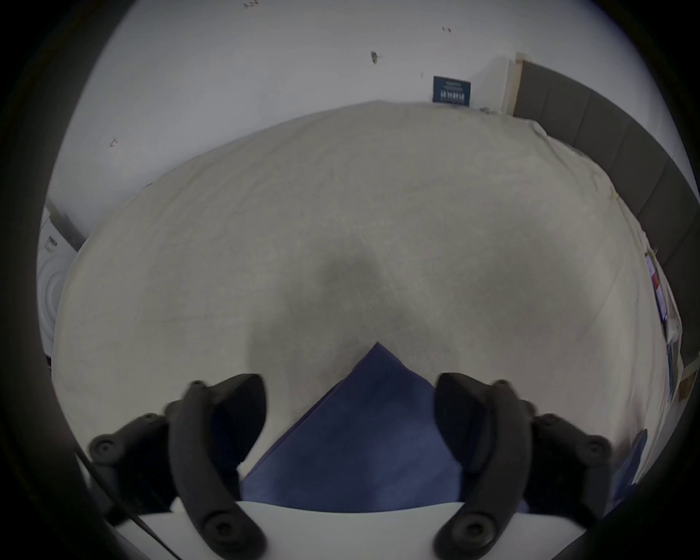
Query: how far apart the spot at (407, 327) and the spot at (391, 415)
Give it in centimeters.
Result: 5.9cm
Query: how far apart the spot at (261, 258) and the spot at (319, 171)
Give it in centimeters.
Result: 15.3cm
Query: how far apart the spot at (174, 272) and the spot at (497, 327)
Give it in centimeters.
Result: 32.5cm
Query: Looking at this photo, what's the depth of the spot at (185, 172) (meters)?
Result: 0.381m
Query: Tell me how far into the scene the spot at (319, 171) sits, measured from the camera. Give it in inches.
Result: 10.0in
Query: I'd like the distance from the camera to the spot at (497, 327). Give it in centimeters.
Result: 12.8cm
